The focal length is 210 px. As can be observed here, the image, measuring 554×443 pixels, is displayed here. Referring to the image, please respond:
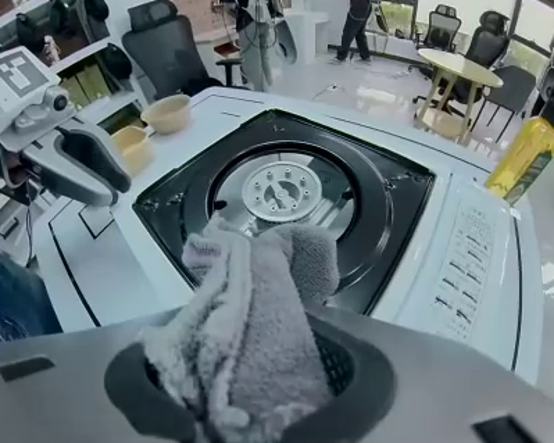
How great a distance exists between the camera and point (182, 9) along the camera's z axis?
1498mm

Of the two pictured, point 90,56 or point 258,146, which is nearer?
point 258,146

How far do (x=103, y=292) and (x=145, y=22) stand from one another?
164.5cm

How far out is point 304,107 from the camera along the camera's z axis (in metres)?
0.433

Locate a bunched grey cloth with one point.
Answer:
[249, 324]

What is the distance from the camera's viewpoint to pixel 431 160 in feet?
1.049

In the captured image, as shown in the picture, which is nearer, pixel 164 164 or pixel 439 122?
pixel 164 164

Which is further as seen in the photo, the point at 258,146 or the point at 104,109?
the point at 104,109

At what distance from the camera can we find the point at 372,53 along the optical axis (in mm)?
3174

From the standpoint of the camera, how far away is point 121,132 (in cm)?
35.4

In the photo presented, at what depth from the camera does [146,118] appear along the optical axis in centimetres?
37.5

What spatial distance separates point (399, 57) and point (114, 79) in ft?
14.682

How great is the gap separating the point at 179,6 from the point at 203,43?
0.683m

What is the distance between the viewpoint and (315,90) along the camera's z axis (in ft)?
7.320

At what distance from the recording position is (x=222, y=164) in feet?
0.691

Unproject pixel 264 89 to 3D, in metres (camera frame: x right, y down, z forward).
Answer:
(-0.110, -1.426, 2.017)

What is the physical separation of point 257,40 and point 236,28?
233mm

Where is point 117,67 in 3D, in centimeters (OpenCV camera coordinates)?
(-106.2, -102.6, 95.0)

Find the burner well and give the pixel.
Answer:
(282, 190)
